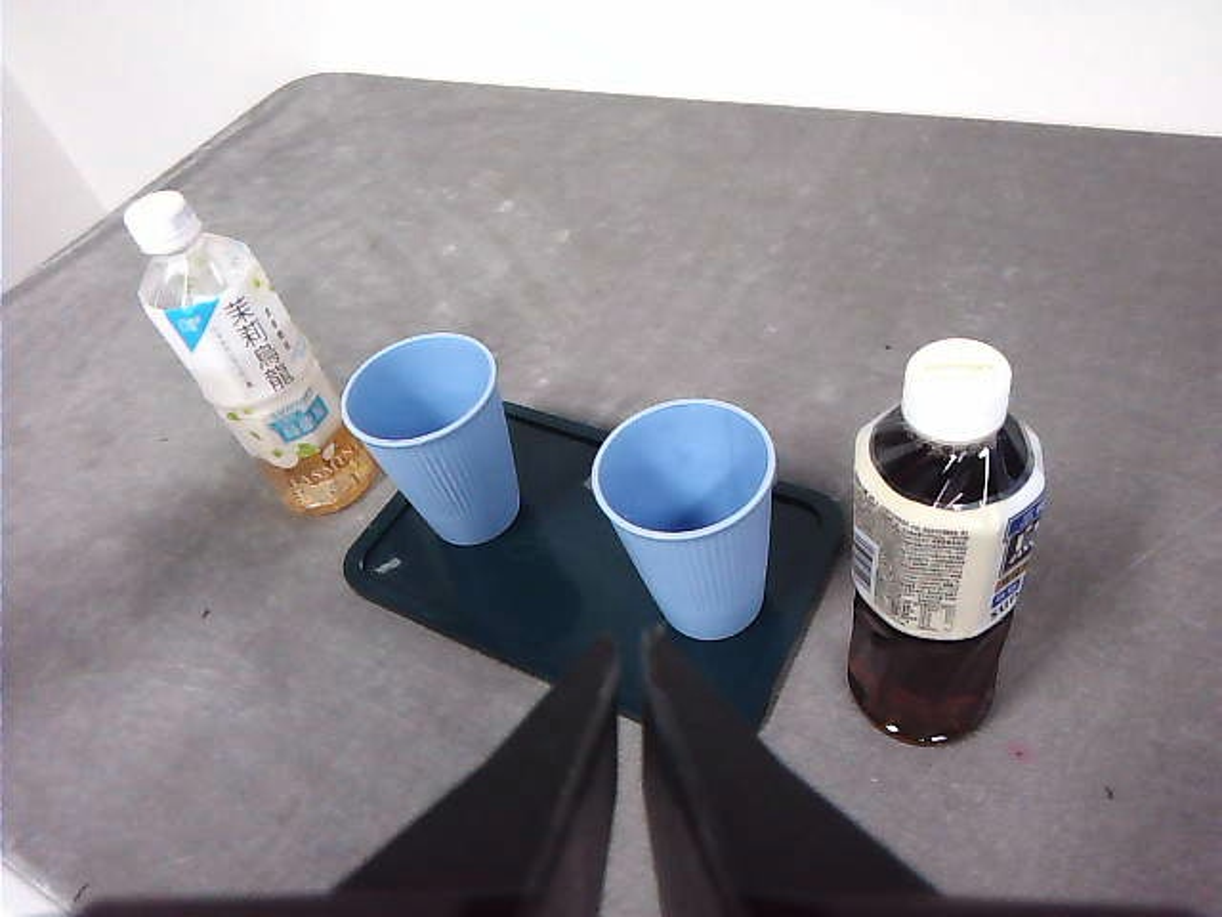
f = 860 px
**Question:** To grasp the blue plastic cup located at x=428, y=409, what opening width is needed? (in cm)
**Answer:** Approximately 7.2 centimetres.

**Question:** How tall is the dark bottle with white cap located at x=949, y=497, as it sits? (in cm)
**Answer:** Approximately 20.6 centimetres.

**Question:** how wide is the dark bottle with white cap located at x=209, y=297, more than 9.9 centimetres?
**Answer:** Nope.

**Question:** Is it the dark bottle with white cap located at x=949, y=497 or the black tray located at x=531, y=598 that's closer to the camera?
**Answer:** The dark bottle with white cap.

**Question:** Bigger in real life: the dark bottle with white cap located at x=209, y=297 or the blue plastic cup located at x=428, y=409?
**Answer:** The dark bottle with white cap.

